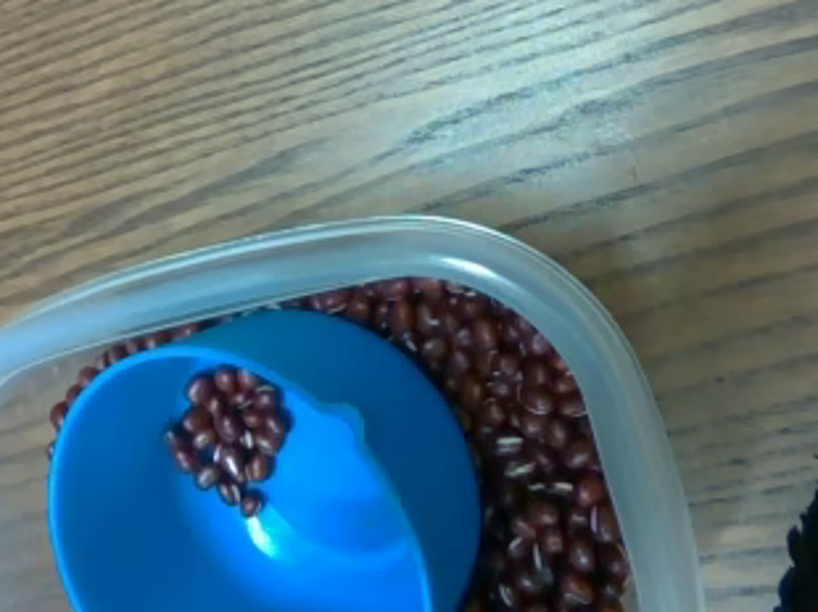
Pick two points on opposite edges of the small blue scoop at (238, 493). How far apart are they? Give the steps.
Physical span ~ 9.0 cm
Edges: (51, 493), (476, 493)
Span in the image = 476 - 51 = 425 px
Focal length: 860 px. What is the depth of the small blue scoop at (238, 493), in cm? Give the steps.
Depth = focal length * physical span / span in the image = 860 * 9.0 / 425 = 18.2 cm
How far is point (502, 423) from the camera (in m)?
0.182
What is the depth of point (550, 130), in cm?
21.5
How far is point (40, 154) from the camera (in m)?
0.254
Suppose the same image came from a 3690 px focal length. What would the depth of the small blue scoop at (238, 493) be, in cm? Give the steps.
Depth = focal length * physical span / span in the image = 3690 * 9.0 / 425 = 78.1 cm
